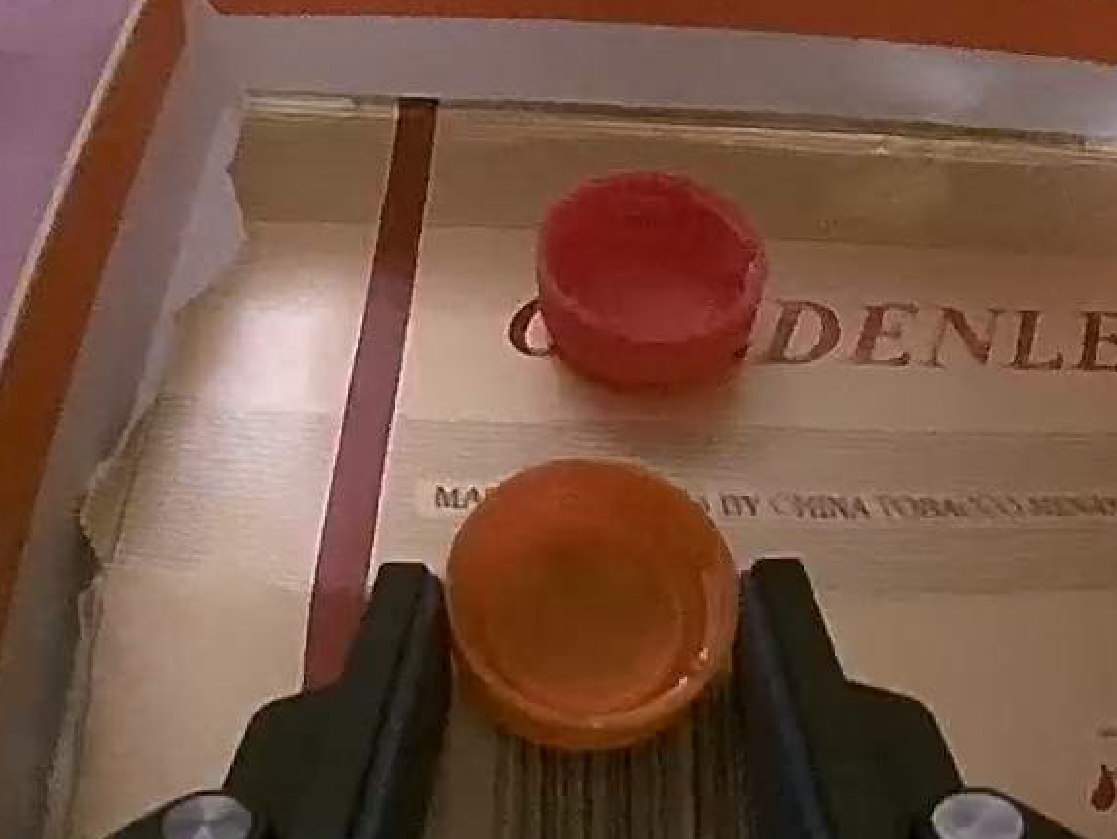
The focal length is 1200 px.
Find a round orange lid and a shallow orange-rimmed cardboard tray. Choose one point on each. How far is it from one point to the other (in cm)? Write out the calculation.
Round orange lid: pixel (592, 592), depth ≈ 11.9 cm
Shallow orange-rimmed cardboard tray: pixel (1079, 232), depth ≈ 17.9 cm
Difference across the image ≈ 8.6 cm
Depth difference = 17.9 - 11.9 = 6.0 cm
Distance = √(difference across the image² + depth difference²) = √(8.6² + 6.0²) = 10.5 cm
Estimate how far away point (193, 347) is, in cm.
15.7
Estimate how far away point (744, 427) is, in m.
0.15
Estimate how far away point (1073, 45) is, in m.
0.18
